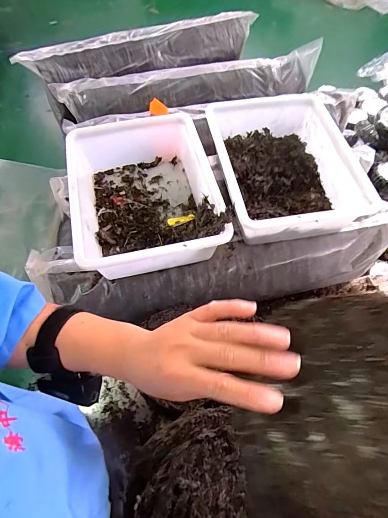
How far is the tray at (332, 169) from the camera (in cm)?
72.7
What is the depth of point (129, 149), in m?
0.62
